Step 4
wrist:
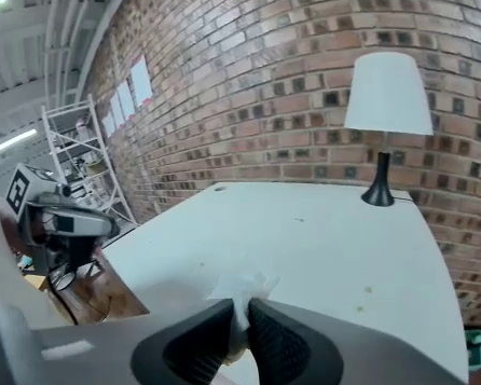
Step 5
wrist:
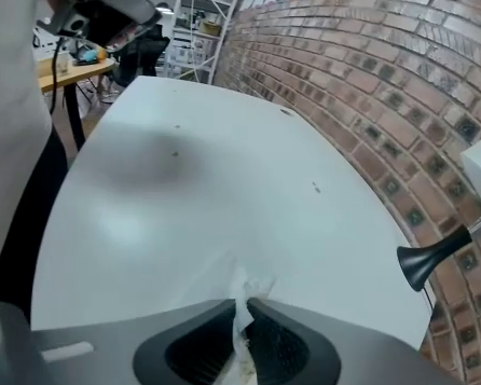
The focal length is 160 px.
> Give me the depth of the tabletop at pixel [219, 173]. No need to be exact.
Around 0.20 metres
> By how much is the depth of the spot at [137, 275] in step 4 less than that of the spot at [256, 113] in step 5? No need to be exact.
0.15 metres
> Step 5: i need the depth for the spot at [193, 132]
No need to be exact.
Around 0.25 metres
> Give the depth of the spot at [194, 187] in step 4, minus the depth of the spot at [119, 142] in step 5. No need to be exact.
0.81 metres
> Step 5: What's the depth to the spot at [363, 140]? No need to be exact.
Around 0.41 metres
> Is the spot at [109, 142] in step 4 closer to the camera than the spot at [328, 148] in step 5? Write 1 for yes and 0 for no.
0
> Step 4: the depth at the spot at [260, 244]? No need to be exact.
Around 0.31 metres
